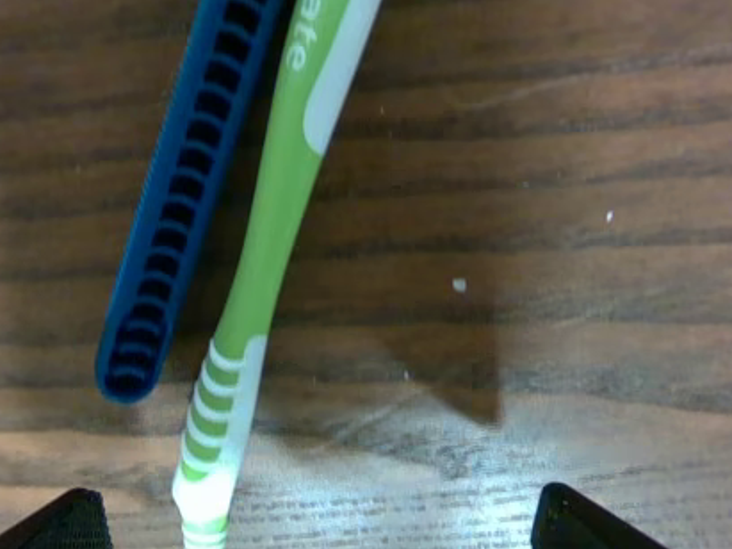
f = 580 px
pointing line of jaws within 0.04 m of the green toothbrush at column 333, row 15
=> No.
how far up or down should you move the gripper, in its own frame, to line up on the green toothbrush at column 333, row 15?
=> 0.074 m up.
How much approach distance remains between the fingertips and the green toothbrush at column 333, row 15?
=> 0.023 m forward.
